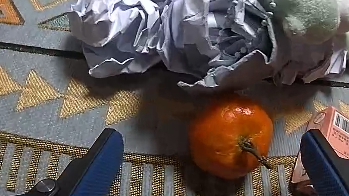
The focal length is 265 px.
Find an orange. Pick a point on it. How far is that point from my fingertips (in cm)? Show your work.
Where the fingertips would meet: at (209, 129), depth ≈ 13.1 cm
Orange: at (229, 138), depth ≈ 10.8 cm
Ahead = object depth − fingertip depth = 10.8 − 13.1 = -2.3 cm
Right of the fingertips ≈ 0.8 cm
Down from the fingertips ≈ -0.2 cm
Total distance = √(ahead² + right² + down²) = √((-2.3)² + 0.8² + (-0.2)²) = 2.4 cm
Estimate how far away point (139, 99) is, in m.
0.145
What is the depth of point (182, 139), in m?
0.137
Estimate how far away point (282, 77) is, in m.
0.164
